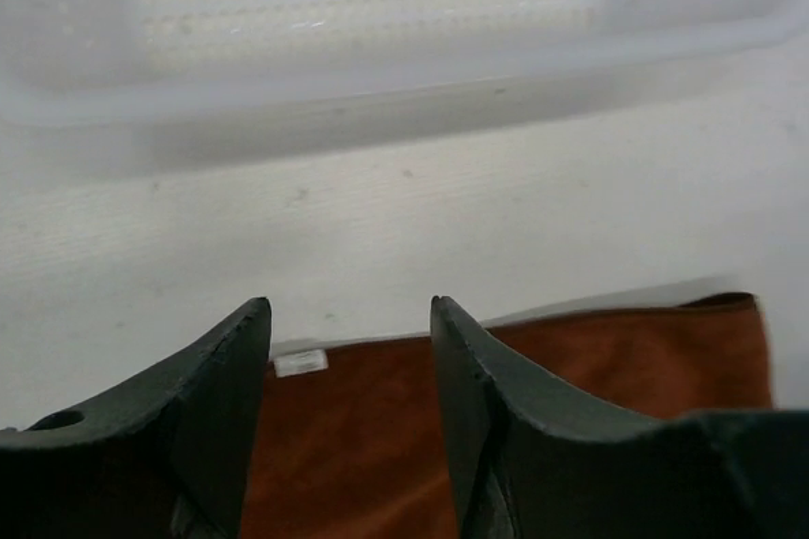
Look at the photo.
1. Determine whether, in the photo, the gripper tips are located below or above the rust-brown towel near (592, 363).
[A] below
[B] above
[B] above
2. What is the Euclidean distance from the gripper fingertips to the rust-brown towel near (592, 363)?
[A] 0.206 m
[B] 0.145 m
[A] 0.206 m
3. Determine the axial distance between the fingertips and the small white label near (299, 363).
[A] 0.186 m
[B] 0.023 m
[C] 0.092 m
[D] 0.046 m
[D] 0.046 m
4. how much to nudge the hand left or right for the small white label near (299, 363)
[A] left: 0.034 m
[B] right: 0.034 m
[A] left: 0.034 m
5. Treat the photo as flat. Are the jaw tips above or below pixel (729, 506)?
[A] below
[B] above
[B] above
